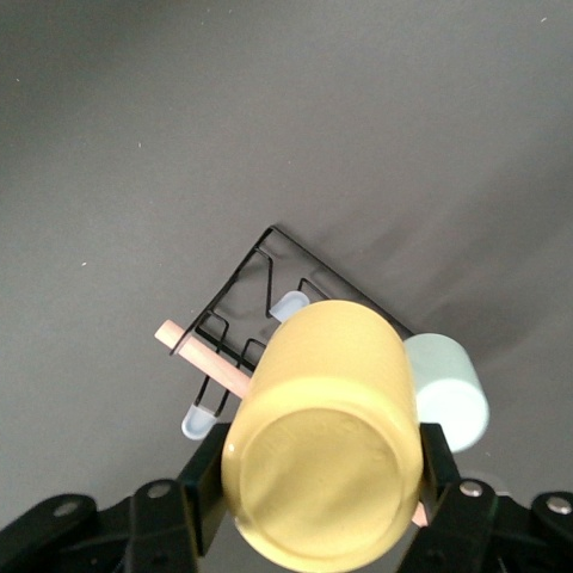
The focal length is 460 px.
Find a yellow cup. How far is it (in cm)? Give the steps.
Location: (322, 453)
Edge pixels: (227, 436), (418, 436)
Size in the image = 418 - 227 = 191 px
Real size ~ 5.3 cm
Depth = focal length * real size / size in the image = 460 * 5.3 / 191 = 12.8 cm
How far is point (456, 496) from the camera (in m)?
0.110
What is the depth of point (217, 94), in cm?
40.9
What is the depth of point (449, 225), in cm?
44.7
